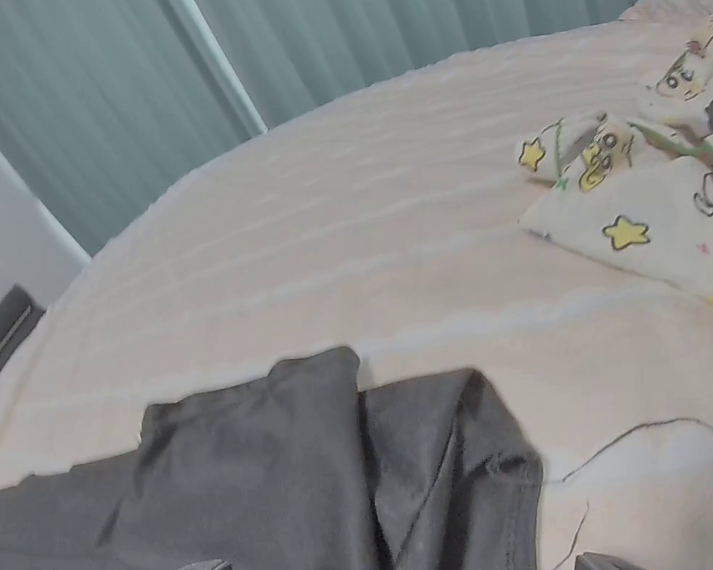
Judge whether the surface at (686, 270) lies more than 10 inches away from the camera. nope
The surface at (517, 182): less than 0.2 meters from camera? nope
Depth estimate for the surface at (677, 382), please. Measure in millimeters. ~108 millimeters
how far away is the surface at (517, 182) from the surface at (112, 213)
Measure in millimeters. ~2304 millimeters
